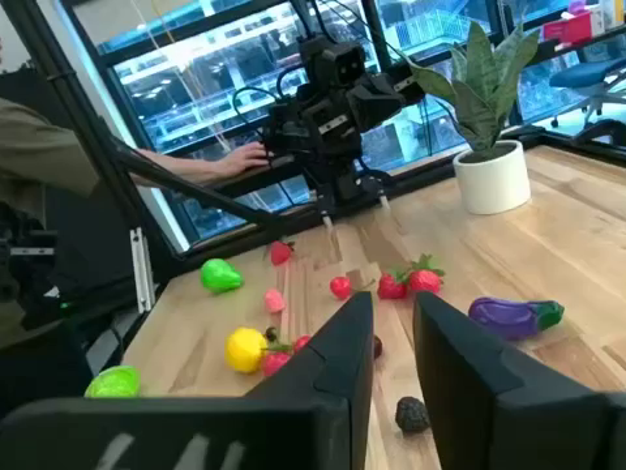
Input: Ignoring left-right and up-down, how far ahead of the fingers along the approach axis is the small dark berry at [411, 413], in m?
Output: around 0.141m
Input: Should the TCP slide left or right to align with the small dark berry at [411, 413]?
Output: right
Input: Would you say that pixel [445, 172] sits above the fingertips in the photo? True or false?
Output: true
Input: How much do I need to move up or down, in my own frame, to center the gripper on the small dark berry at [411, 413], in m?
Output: down: 0.166m
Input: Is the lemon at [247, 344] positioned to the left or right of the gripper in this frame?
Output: left
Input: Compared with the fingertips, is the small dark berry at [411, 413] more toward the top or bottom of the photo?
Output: bottom
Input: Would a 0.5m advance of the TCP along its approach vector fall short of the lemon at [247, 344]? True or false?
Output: false
